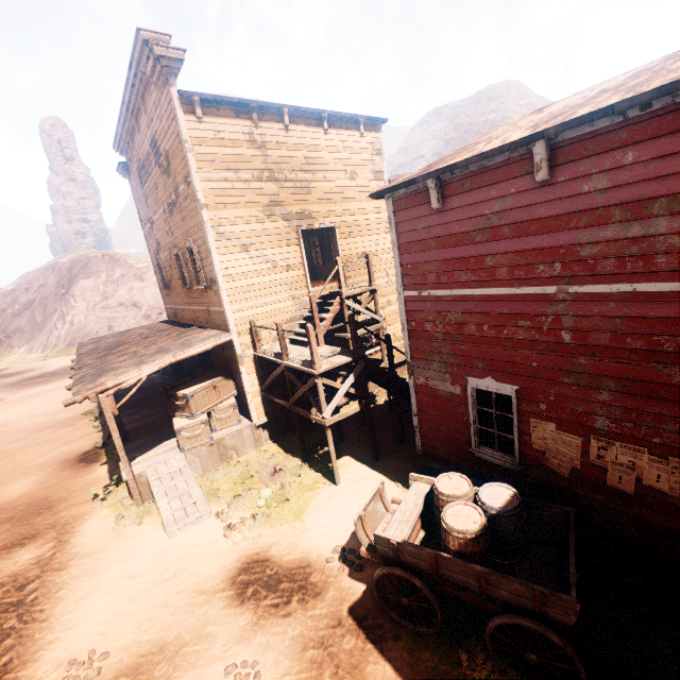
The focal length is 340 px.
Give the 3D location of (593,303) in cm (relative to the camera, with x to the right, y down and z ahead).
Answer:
(351, -51, 471)

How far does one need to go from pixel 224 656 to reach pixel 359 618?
2296 millimetres

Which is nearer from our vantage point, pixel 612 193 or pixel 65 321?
pixel 612 193

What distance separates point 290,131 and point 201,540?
12612 millimetres

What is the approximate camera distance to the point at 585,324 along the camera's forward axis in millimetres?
4840

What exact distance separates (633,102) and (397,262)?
13.7 ft

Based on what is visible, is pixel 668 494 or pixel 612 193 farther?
pixel 668 494

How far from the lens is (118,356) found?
1232 cm

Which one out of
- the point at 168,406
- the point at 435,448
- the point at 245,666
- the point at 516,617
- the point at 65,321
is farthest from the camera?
the point at 65,321

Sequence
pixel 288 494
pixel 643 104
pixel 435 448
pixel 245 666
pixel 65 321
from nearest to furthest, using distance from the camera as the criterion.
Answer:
pixel 643 104
pixel 245 666
pixel 435 448
pixel 288 494
pixel 65 321

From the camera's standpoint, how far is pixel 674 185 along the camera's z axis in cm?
380

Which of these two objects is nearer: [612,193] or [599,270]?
[612,193]

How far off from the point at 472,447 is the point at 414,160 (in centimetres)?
8447

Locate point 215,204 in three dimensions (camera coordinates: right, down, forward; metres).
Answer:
(-3.83, -4.15, 10.42)

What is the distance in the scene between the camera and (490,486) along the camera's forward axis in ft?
18.4

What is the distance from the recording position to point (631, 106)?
12.3ft

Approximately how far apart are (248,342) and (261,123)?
23.5 feet

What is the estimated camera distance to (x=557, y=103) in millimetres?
5770

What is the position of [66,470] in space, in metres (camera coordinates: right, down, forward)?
(-10.30, 4.90, 12.80)

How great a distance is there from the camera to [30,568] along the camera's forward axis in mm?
8227

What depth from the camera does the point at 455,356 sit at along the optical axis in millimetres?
6781

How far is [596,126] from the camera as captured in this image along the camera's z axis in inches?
164

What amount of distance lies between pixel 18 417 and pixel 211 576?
21.0 m
